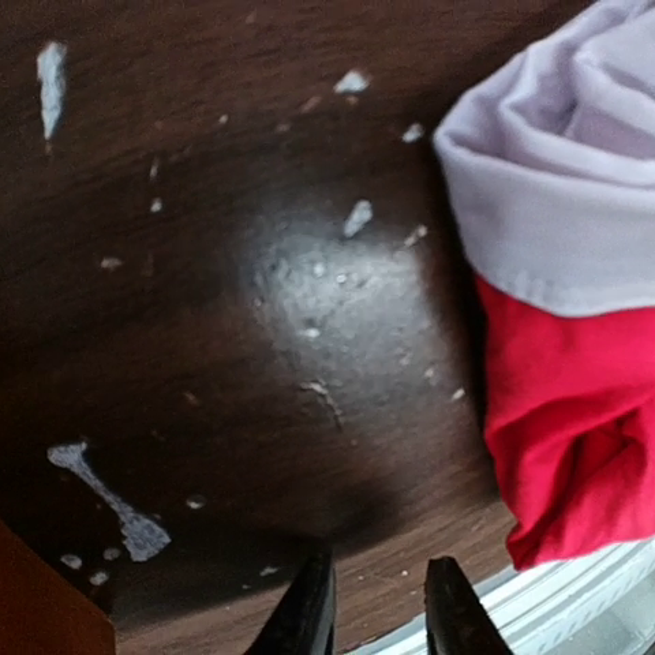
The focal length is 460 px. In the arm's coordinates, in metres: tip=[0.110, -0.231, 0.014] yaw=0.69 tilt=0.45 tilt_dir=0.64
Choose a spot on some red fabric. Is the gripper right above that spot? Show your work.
Red fabric: at (613, 440)
Spot straight below the gripper: (366, 546)
Gap right in the picture ≈ 0.050 m
Gap up in the picture ≈ 0.029 m
Picture right, in the arm's axes = (cos(yaw), sin(yaw)) = (cos(0.69), sin(0.69)) = (0.771, 0.637)
Picture up, in the arm's axes = (-sin(yaw), cos(yaw)) = (-0.637, 0.771)
Move = gap right * picture right + gap up * picture up = 0.050 * (0.771, 0.637) + 0.029 * (-0.637, 0.771) = (0.020, 0.054) m
Goal = tip + move = (0.110, -0.231) + (0.020, 0.054) = (0.130, -0.177) m
Length of the move = sqrt(0.020^2 + 0.054^2) = 0.058 m
Lined up (within 0.02 m)? 0.058 >= 0.02, so no
